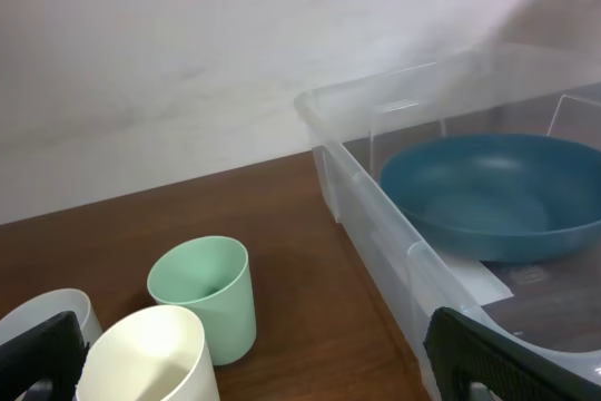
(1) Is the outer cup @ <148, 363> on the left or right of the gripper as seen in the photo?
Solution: left
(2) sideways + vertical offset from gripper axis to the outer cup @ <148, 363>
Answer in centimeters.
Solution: left by 7.8, then down by 14.3
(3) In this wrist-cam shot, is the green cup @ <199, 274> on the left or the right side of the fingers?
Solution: left
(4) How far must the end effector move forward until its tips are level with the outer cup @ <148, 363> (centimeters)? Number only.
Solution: 10.7
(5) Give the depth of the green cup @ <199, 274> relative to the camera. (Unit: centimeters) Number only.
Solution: 32.0
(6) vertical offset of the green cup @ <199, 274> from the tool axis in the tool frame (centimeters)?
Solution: down by 12.6
